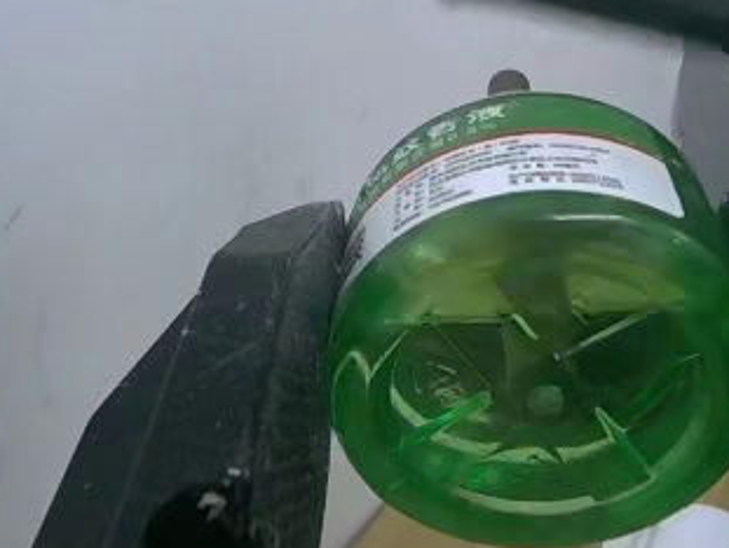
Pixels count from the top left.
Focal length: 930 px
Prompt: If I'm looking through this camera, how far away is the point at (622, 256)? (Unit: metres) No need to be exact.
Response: 0.08 m.

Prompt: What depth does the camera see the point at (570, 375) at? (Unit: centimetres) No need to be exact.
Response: 9 cm.

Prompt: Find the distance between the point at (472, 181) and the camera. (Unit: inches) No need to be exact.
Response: 3 in.

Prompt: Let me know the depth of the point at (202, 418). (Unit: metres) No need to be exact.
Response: 0.07 m.

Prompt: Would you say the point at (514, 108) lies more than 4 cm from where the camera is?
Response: Yes.

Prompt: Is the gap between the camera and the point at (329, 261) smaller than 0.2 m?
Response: Yes.

